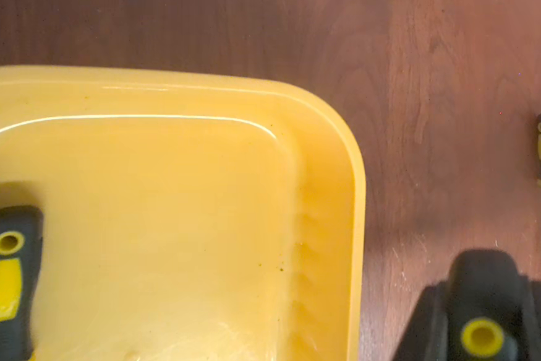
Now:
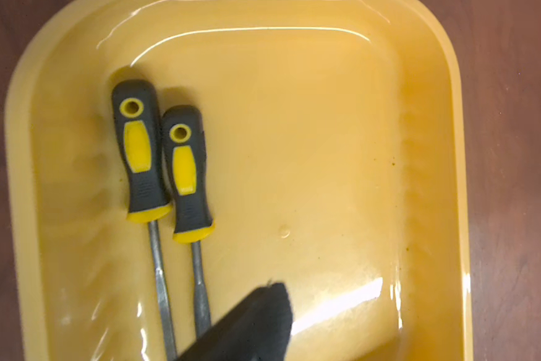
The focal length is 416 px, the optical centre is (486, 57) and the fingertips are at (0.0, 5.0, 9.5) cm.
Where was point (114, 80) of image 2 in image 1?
out of view
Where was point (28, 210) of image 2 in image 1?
out of view
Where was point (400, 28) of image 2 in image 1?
[306, 126]
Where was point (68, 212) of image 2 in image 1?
out of view
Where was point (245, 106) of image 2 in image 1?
[107, 204]
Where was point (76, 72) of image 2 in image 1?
out of view
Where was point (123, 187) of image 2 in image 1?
out of view
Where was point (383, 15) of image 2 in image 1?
[288, 112]
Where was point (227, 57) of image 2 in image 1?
[93, 145]
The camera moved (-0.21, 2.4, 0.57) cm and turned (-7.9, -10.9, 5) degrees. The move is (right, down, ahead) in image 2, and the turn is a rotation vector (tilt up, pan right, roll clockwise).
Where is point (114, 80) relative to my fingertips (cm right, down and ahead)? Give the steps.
In image 1: out of view, so can't triangulate
Depth by eye ≈ 19.3 cm
Right of the camera ≈ -17.4 cm
Down from the camera ≈ 1.0 cm
Offset = (right, down, depth) - fingertips = (-17.4, 1.0, 19.3) - (0.0, 5.0, 9.5) = (-17.4, -4.0, 9.8) cm
Would the fingertips close on that exact spot? no
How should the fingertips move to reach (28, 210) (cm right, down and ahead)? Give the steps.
In image 1: out of view, so can't triangulate
Depth by eye ≈ 13.7 cm
Right of the camera ≈ -15.2 cm
Down from the camera ≈ 4.7 cm
Offset = (right, down, depth) - fingertips = (-15.2, 4.7, 13.7) - (0.0, 5.0, 9.5) = (-15.2, -0.3, 4.2) cm
Would the fingertips close on that exact spot? no
